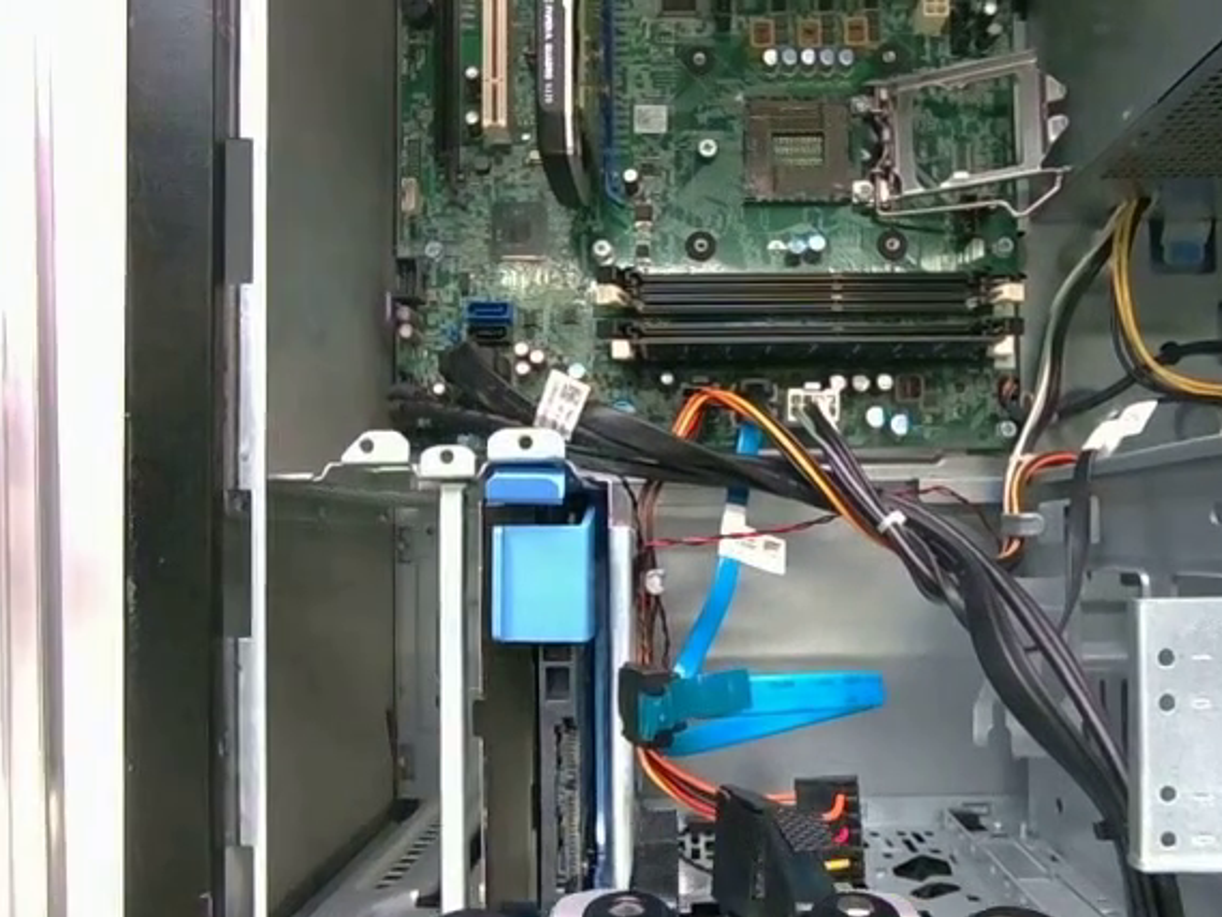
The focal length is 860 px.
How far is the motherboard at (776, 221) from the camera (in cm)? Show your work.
Actual size ~ 24.6 cm
Edge pixels: (397, 215), (1018, 225)
Size in pixels = sqrt((1018 - 397)**2 + (225 - 215)**2) = 621 px
Depth = focal length * actual size / size in pixels = 860 * 24.6 / 621 = 34.1 cm
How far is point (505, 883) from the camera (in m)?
0.20
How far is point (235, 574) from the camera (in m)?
0.18
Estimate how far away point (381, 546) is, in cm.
33.1
